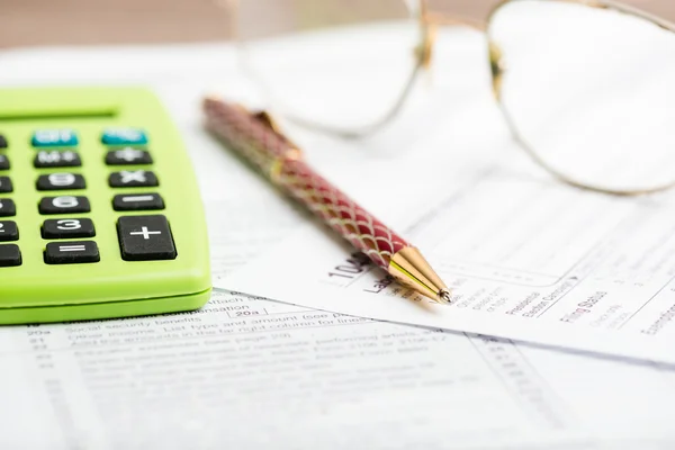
Input: How far does the pen lie from the point of view of this shot?
A. 45 centimeters B. 99 centimeters C. 21 centimeters D. 215 centimeters
Output: A
Input: How far does the blue calculator button at (54, 138) lie from the point of view of this shot?
A. 141 centimeters B. 249 centimeters C. 80 centimeters D. 45 centimeters
Output: D
Input: How far does the calculator button at (145, 239) lie from the point of view of this shot?
A. 12 centimeters B. 73 centimeters C. 22 centimeters D. 41 centimeters
Output: D
Input: How far does the point at (365, 147) lie from the point of view of this shot?
A. 33 centimeters B. 53 centimeters
Output: B
Input: How far does the minus button at (137, 201) lie from the point of view of this shot?
A. 173 centimeters B. 42 centimeters C. 85 centimeters
Output: B
